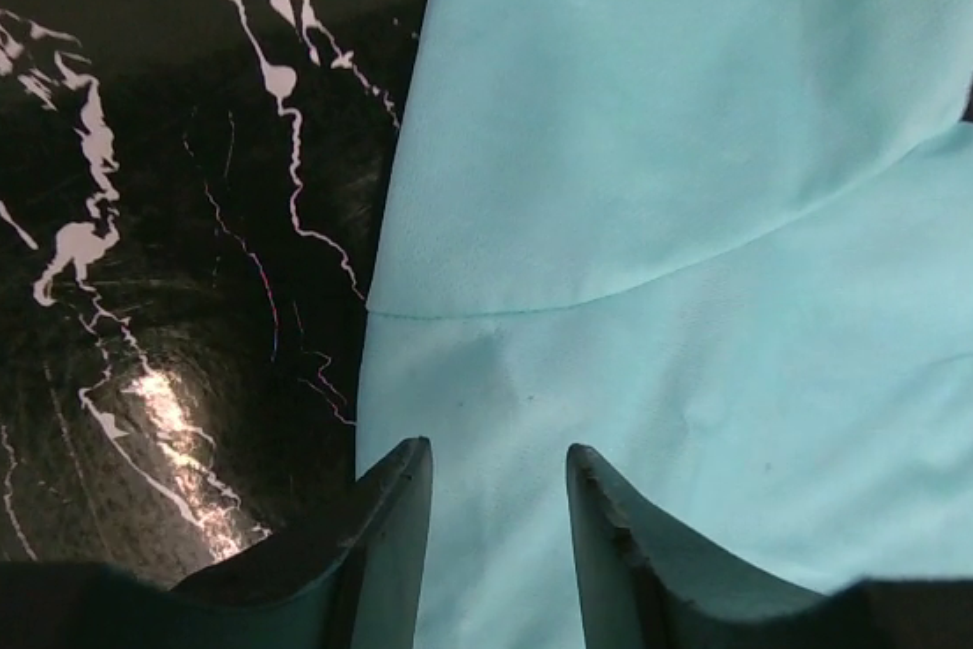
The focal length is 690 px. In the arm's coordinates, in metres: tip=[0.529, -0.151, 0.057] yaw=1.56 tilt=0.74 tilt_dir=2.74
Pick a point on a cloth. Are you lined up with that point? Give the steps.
Cloth: pixel (702, 240)
Where the gripper would land, going straight down: (455, 418)
Error right in the picture ≈ 0.068 m
Error up in the picture ≈ 0.048 m
Picture right, in the arm's axes = (cos(yaw), sin(yaw)) = (cos(1.56), sin(1.56)) = (0.011, 1.000)
Picture up, in the arm's axes = (-sin(yaw), cos(yaw)) = (-1.000, 0.011)
Move = error right * picture right + error up * picture up = 0.068 * (0.011, 1.000) + 0.048 * (-1.000, 0.011) = (-0.047, 0.069) m
New position = tip + move = (0.529, -0.151) + (-0.047, 0.069) = (0.482, -0.082) m
Distance to move = sqrt((-0.047)^2 + 0.069^2) = 0.083 m
Lined up (within 0.02 m)? 0.083 >= 0.02, so no
